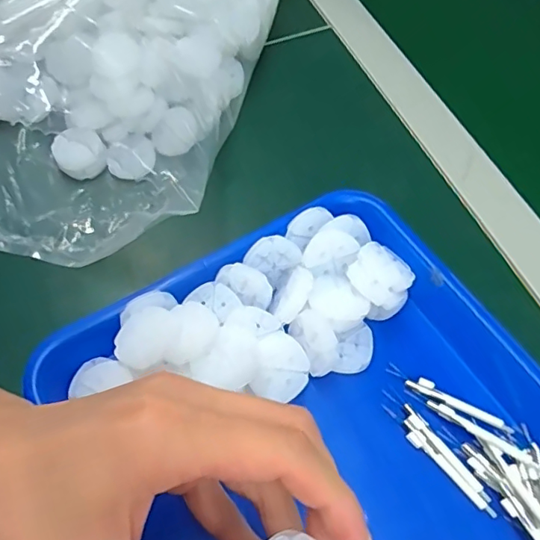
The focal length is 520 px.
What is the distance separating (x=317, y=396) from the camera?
0.296 m

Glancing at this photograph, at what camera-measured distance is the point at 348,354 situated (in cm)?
30.9

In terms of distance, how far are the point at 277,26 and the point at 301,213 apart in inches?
8.41

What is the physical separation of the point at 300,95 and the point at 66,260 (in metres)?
0.232

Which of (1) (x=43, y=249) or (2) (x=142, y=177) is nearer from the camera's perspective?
(1) (x=43, y=249)

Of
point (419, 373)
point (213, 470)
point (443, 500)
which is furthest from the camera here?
point (419, 373)

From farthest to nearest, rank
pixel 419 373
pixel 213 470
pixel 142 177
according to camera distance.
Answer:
pixel 142 177, pixel 419 373, pixel 213 470

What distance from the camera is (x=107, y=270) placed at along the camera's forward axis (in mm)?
328

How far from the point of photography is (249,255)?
1.022 feet

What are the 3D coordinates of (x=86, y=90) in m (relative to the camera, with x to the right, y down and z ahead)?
(-0.143, -0.139, 0.384)

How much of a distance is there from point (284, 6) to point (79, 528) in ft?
1.419

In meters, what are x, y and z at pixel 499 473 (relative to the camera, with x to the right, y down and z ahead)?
(0.116, 0.104, 0.282)

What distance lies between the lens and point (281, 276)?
32.3 cm

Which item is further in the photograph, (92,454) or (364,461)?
(364,461)

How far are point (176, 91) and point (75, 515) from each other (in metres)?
0.303

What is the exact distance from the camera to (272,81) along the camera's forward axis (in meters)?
0.427

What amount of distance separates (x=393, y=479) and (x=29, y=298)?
24.8 cm

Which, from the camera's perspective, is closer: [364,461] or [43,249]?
[364,461]

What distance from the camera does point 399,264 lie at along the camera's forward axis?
1.067 ft

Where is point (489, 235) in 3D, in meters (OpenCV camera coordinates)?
(0.151, -0.024, 0.381)

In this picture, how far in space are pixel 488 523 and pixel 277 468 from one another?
0.169 meters

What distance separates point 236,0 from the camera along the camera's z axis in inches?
15.91

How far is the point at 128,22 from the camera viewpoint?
1.358ft
